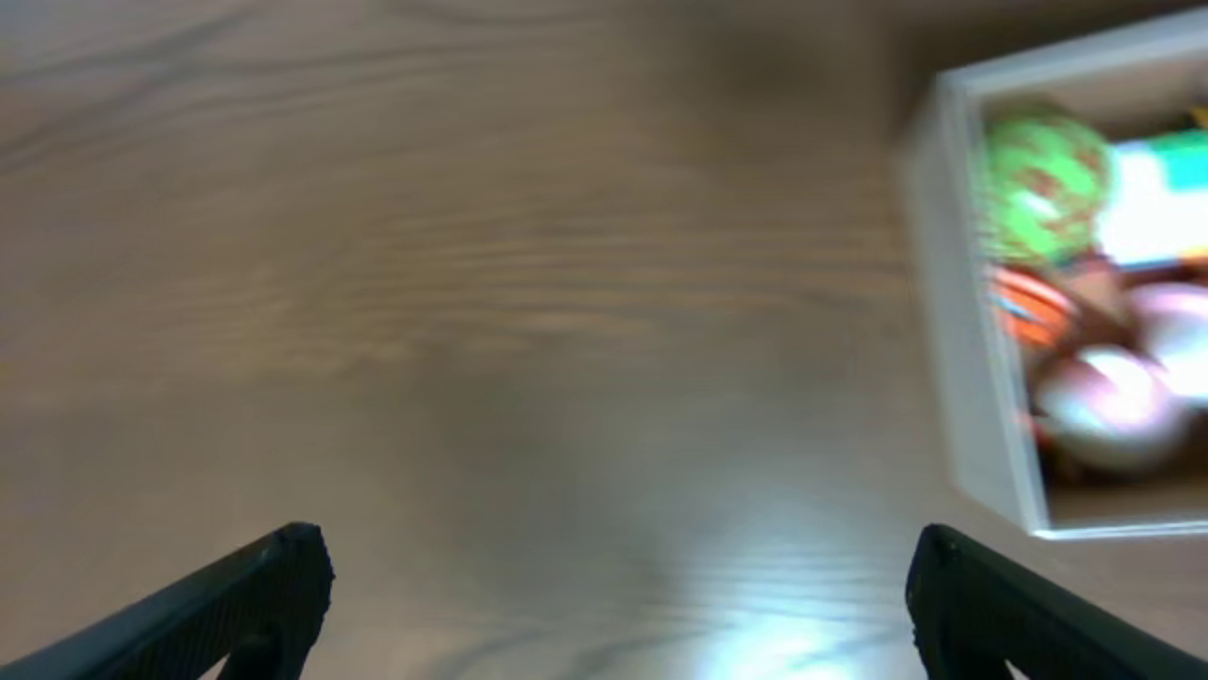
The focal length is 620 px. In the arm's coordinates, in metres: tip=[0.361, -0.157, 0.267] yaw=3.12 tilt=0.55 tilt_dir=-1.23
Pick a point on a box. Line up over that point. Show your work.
Box: pixel (1054, 509)
Going straight down, the gripper lands at: (705, 424)
Offset right in the picture: about 0.155 m
Offset up in the picture: about -0.028 m
Picture right, in the arm's axes = (cos(yaw), sin(yaw)) = (cos(3.12), sin(3.12)) = (-1.000, 0.022)
Picture up, in the arm's axes = (-sin(yaw), cos(yaw)) = (-0.022, -1.000)
Move = offset right * picture right + offset up * picture up = 0.155 * (-1.000, 0.022) + (-0.028) * (-0.022, -1.000) = (-0.154, 0.031) m
Goal = tip + move = (0.361, -0.157) + (-0.154, 0.031) = (0.207, -0.126) m
Length of the move = sqrt((-0.154)^2 + 0.031^2) = 0.157 m
Already lined up (within 0.02 m)? 0.157 >= 0.02, so no
